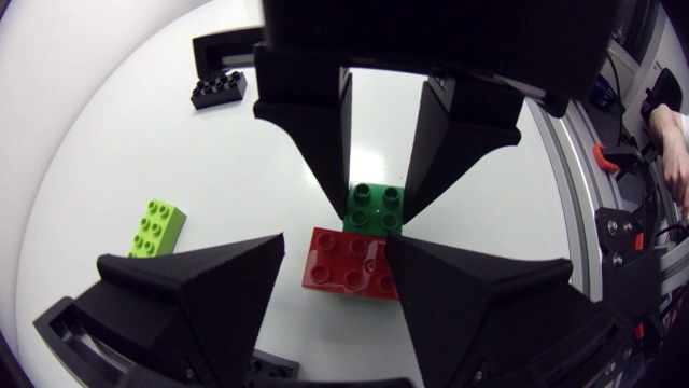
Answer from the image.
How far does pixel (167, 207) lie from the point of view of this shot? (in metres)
~0.159 metres

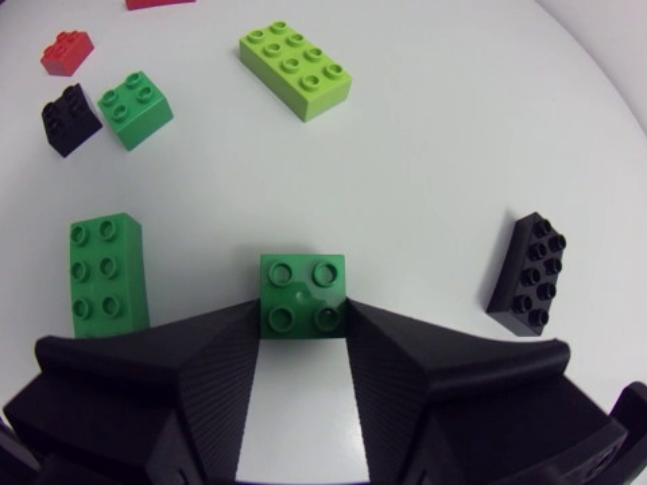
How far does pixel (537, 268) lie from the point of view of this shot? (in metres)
~0.132 metres

